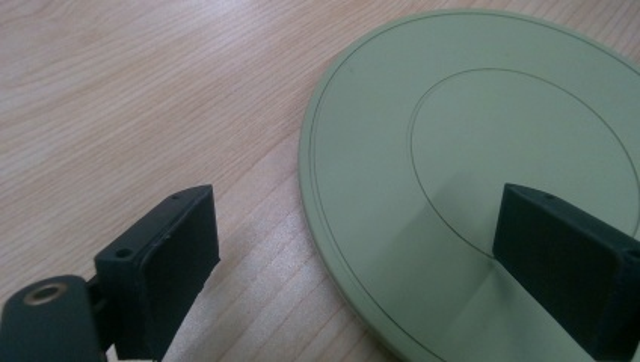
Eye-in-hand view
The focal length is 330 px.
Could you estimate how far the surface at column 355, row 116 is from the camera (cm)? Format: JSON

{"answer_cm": 12.6}

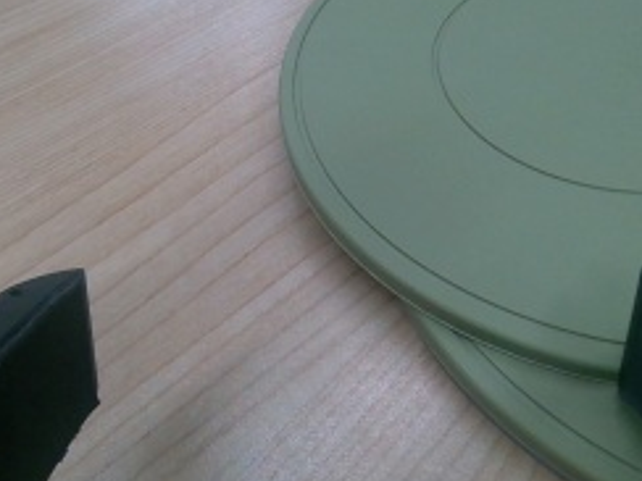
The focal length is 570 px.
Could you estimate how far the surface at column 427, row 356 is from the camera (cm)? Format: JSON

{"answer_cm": 11.8}

